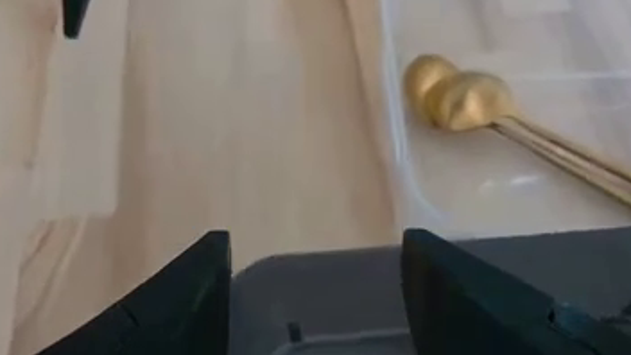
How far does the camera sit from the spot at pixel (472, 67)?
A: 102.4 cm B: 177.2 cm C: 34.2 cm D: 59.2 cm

C

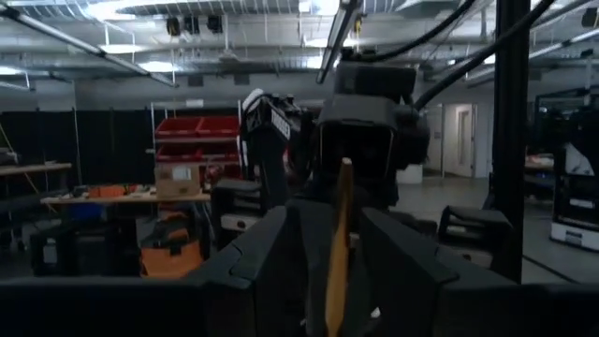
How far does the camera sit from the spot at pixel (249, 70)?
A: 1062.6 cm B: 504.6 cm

B

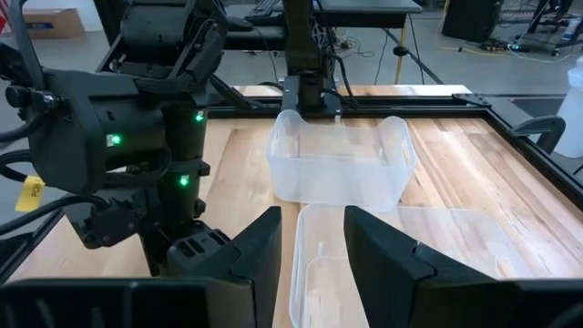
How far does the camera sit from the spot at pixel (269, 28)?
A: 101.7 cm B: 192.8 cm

A

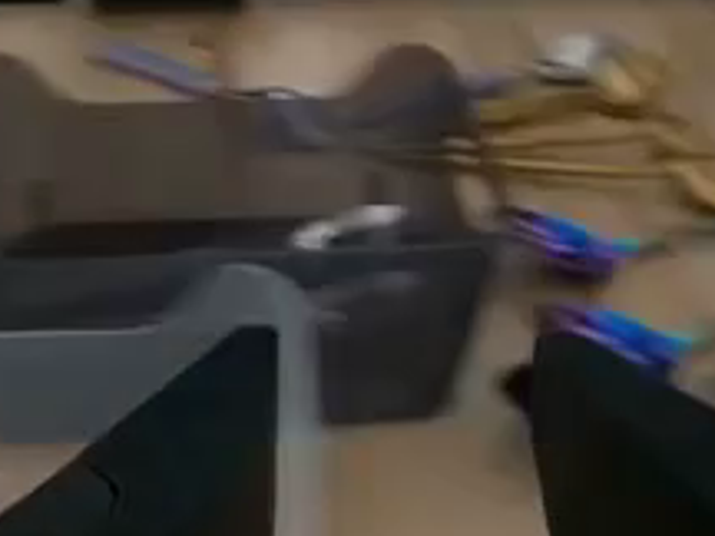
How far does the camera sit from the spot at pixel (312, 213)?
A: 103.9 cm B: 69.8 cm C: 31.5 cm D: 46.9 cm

D

